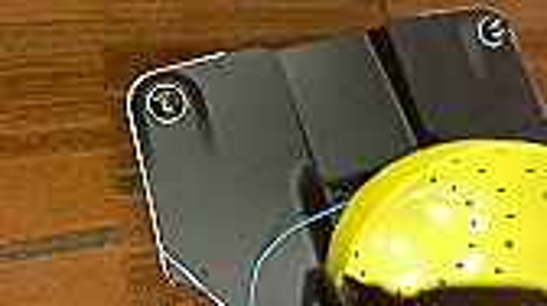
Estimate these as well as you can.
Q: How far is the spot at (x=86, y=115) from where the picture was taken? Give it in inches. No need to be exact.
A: ~25 in.
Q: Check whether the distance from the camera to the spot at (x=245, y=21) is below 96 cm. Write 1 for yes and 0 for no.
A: 1
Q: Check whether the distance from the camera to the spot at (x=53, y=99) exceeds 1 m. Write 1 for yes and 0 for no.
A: 0
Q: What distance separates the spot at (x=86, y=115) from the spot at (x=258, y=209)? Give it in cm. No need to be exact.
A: ~48 cm.
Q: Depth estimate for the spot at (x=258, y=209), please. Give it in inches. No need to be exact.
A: ~16 in.
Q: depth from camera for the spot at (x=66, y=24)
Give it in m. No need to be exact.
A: ~0.65 m.
